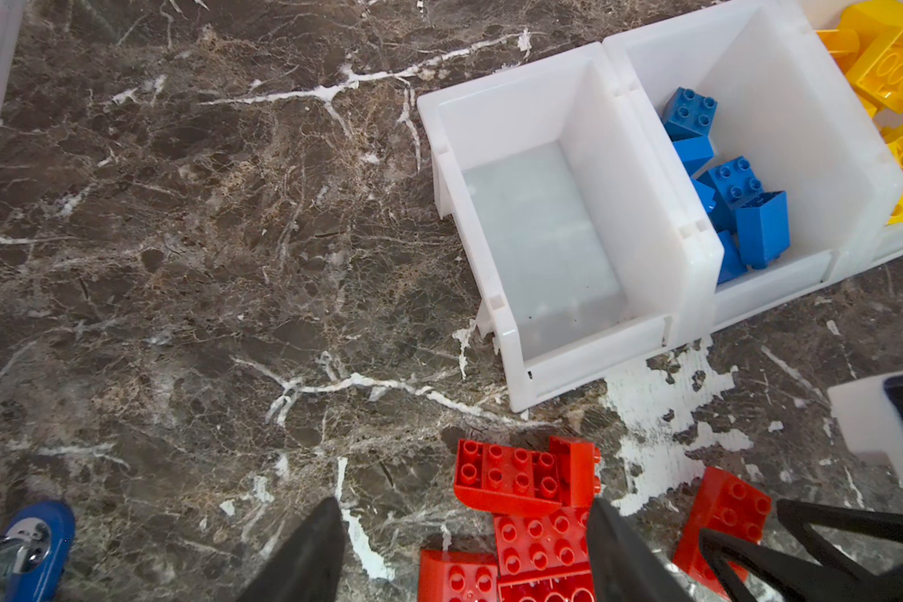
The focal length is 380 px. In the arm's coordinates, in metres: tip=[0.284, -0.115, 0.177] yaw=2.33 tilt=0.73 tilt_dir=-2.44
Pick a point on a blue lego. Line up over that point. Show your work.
Blue lego: pixel (687, 116)
Spot straight below the gripper: (451, 449)
Error right in the image ≈ 0.175 m
Error up in the image ≈ 0.224 m
Image right, in the arm's axes = (cos(yaw), sin(yaw)) = (cos(2.33), sin(2.33)) = (-0.688, 0.725)
Image up, in the arm's axes = (-sin(yaw), cos(yaw)) = (-0.725, -0.688)
Move = error right · image right + error up · image up = 0.175 · (-0.688, 0.725) + 0.224 · (-0.725, -0.688) = (-0.283, -0.027) m
New position = tip + move = (0.284, -0.115) + (-0.283, -0.027) = (0.001, -0.142) m
Length of the move = √((-0.283)² + (-0.027)²) = 0.284 m
Lined up already (within 0.02 m)? 0.284 ≥ 0.02, so no
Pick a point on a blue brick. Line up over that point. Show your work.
Blue brick: pixel (694, 149)
Spot straight below the gripper: (451, 449)
Error right in the image ≈ 0.170 m
Error up in the image ≈ 0.191 m
Image right, in the arm's axes = (cos(yaw), sin(yaw)) = (cos(2.33), sin(2.33)) = (-0.688, 0.725)
Image up, in the arm's axes = (-sin(yaw), cos(yaw)) = (-0.725, -0.688)
Move = error right · image right + error up · image up = 0.170 · (-0.688, 0.725) + 0.191 · (-0.725, -0.688) = (-0.255, -0.008) m
New position = tip + move = (0.284, -0.115) + (-0.255, -0.008) = (0.029, -0.123) m
Length of the move = √((-0.255)² + (-0.008)²) = 0.255 m
Lined up already (within 0.02 m)? 0.255 ≥ 0.02, so no
